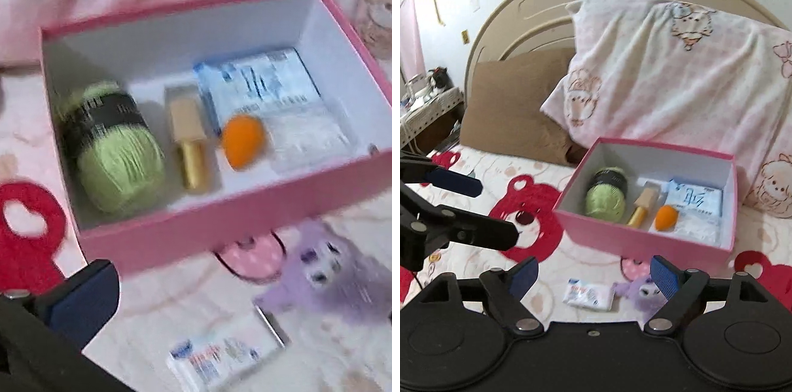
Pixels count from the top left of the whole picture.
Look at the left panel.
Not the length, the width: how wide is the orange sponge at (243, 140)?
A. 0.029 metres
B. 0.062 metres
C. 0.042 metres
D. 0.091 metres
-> C
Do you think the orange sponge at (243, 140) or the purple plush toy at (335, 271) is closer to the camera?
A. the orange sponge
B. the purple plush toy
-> B
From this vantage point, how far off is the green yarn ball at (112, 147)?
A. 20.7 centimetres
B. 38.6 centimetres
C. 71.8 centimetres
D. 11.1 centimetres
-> B
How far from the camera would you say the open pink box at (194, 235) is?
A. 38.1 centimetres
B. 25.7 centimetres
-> A
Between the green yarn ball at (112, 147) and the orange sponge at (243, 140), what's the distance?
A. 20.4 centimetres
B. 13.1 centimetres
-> B
